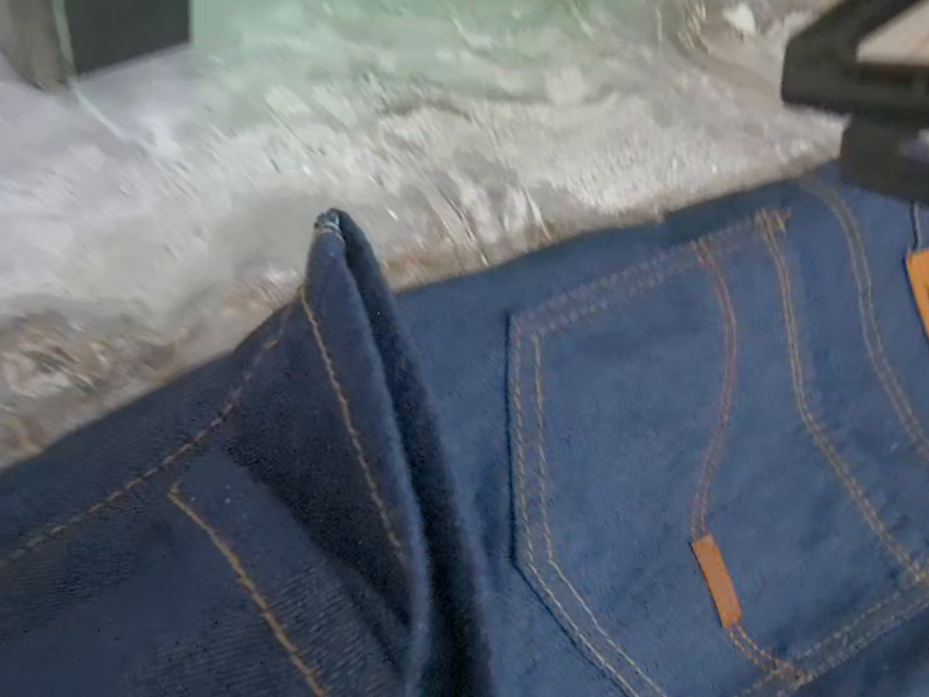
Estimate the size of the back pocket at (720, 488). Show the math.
Actual size ≈ 15.2 cm
Edge pixels: (629, 267), (801, 685)
Size in the image = √((801 − 629)² + (685 − 267)²) = 452 px
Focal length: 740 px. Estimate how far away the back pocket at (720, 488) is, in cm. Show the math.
Distance = focal length × actual size / size in the image = 740 × 15.2 / 452 = 24.9 cm
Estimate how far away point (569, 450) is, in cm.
24.7
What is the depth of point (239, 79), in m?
0.27
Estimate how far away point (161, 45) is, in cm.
23.3
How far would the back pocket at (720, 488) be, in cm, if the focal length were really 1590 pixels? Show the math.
Distance = focal length × actual size / size in the image = 1590 × 15.2 / 452 = 53.5 cm
